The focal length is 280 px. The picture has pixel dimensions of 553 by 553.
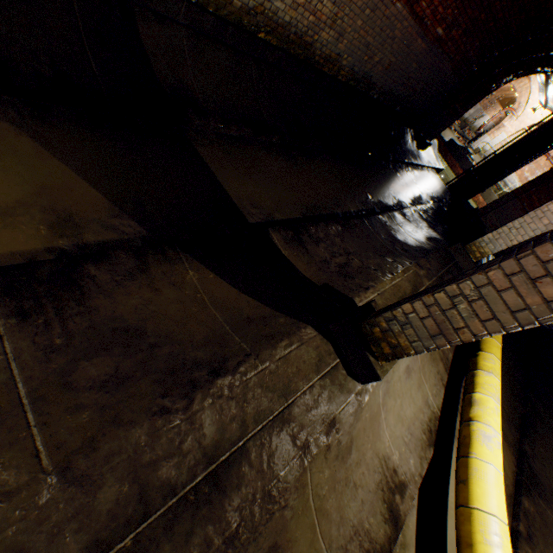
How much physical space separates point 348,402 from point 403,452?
4.18 feet

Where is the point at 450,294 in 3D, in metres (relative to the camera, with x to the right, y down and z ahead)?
(1.29, 0.13, 2.04)

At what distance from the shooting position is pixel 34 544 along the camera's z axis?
3.68ft

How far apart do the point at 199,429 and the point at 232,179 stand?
2.96 meters

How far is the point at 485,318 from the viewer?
6.33ft

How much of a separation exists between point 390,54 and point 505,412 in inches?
314

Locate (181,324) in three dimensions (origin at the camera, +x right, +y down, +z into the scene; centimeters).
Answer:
(-73, 37, 214)

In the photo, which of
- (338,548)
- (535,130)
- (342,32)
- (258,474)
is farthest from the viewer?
(535,130)

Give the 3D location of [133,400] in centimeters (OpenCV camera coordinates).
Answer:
(-83, 72, 160)

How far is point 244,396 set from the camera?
1.91 meters

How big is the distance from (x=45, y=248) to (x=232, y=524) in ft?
7.26

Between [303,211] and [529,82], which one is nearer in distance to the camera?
[303,211]

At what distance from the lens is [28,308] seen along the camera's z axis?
1713mm

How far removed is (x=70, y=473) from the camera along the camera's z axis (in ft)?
4.16

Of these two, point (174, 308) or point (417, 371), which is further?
point (417, 371)

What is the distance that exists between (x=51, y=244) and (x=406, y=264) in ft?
15.0

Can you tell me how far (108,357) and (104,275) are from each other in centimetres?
64

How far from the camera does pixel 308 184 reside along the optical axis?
4789 millimetres

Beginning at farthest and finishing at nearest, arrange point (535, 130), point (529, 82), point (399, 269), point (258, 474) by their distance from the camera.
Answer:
point (529, 82) > point (535, 130) > point (399, 269) > point (258, 474)

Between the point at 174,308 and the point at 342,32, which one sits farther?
the point at 342,32

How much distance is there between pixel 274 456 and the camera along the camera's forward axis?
6.07 ft

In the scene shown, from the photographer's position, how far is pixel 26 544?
1.11 meters

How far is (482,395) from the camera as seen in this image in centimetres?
366
